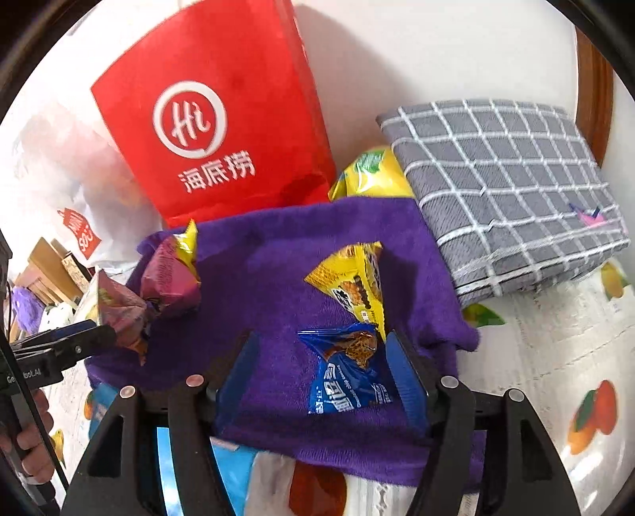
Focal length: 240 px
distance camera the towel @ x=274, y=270 23.1 cm
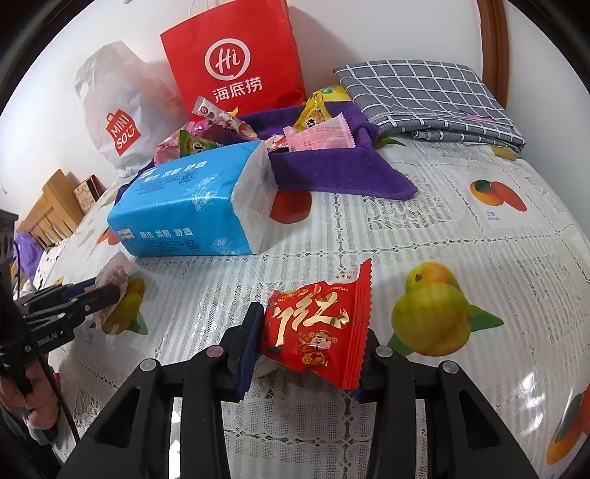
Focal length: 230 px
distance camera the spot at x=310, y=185 20.9 cm
